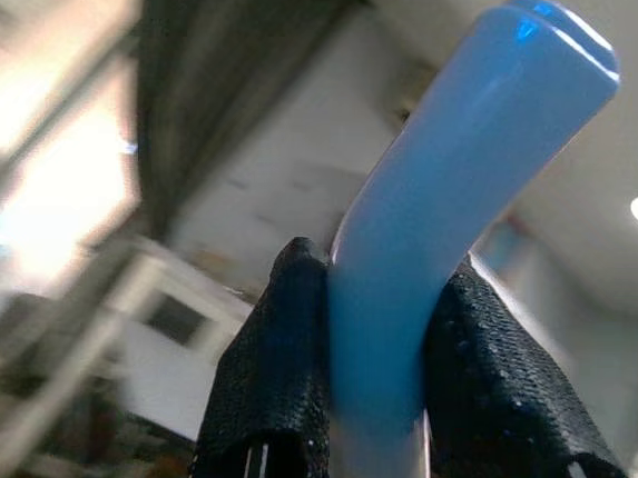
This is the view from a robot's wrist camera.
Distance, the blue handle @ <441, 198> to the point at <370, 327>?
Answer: roughly 2.4 centimetres
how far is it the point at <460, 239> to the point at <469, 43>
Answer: roughly 3.0 centimetres
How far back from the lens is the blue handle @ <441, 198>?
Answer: roughly 6.8 centimetres
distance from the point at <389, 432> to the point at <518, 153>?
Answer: roughly 5.2 centimetres
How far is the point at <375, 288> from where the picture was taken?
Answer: roughly 7.3 centimetres
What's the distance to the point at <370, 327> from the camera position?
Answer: roughly 7.4 centimetres
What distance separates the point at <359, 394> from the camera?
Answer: roughly 7.8 centimetres
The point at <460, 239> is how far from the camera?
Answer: roughly 7.0 centimetres
